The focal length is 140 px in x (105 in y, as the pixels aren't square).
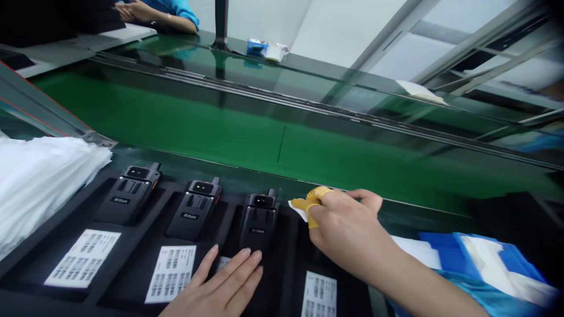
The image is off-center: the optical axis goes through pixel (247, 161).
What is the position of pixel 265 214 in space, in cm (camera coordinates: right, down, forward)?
(3.0, 11.7, 23.5)

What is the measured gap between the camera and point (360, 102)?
1.801 m

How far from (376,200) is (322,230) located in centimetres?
8.2

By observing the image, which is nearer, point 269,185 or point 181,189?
point 181,189

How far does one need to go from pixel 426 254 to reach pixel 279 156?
387 millimetres

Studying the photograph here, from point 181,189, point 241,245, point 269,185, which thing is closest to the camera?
point 241,245

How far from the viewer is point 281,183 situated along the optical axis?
0.335 m

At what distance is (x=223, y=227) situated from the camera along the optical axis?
23.4 cm

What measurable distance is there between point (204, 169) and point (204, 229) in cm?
15.6

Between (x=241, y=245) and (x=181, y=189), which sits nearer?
(x=241, y=245)

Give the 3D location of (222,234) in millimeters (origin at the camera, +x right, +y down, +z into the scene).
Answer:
(-40, 158, 229)

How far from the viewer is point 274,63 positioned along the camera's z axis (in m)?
0.799

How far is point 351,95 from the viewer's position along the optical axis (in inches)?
75.83

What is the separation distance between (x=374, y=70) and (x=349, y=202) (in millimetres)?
2075

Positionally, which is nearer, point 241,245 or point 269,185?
point 241,245

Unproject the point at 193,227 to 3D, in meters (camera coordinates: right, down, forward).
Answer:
(-0.085, 0.140, 0.225)

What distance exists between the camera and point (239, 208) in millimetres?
258

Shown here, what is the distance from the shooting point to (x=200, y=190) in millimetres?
240

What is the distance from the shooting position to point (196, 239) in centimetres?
22.6

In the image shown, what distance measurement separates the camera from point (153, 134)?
0.363 m

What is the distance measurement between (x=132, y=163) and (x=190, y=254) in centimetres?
26.1

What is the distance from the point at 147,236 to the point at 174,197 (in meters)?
0.080

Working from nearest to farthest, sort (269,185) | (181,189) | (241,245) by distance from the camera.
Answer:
(241,245) < (181,189) < (269,185)
